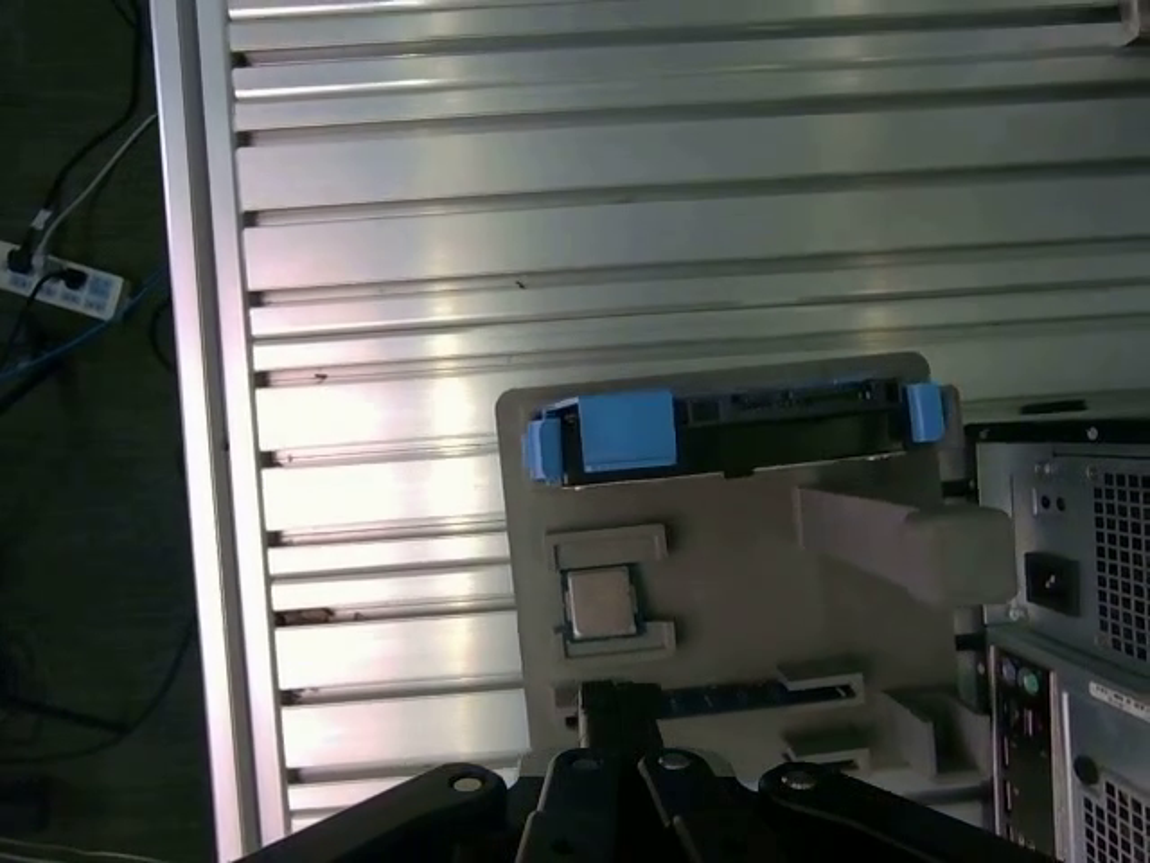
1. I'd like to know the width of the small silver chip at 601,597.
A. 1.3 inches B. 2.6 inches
A.
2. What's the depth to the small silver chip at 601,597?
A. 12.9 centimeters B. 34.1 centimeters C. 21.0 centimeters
B.
